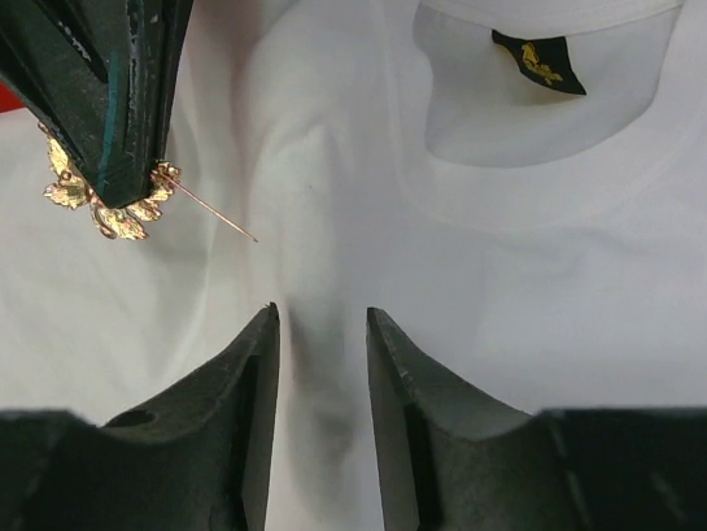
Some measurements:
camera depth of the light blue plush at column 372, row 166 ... not in this picture
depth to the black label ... 0.225 m
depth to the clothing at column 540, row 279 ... 0.227 m
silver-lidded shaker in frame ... false
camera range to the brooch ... 0.141 m
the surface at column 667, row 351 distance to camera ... 0.228 m
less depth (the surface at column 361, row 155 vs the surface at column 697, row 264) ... the surface at column 361, row 155
